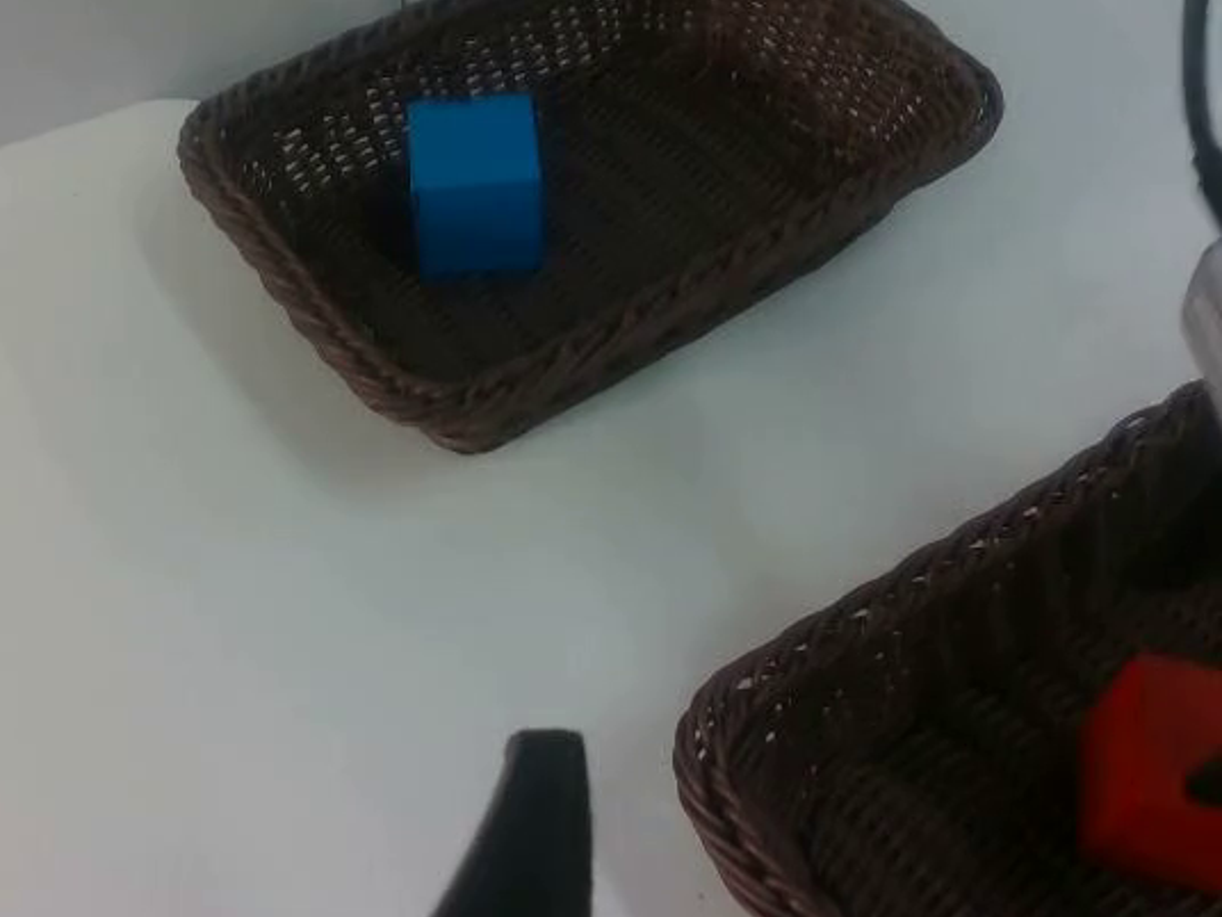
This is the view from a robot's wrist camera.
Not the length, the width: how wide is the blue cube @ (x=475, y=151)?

5 cm

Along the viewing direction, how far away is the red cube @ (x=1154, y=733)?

41 cm

